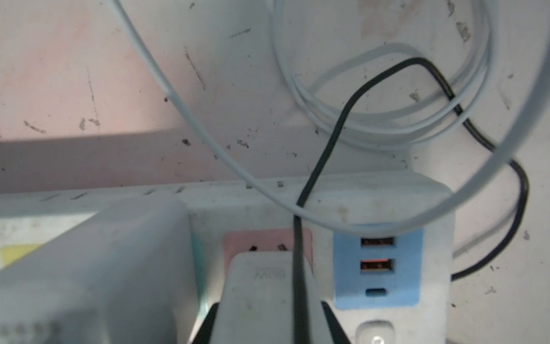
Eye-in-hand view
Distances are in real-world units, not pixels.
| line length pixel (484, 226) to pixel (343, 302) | 0.082 m. |
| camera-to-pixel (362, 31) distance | 0.105 m. |
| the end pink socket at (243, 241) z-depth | 0.092 m. |
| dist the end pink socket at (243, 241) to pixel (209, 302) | 0.025 m. |
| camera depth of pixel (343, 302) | 0.095 m. |
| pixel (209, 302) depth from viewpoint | 0.095 m. |
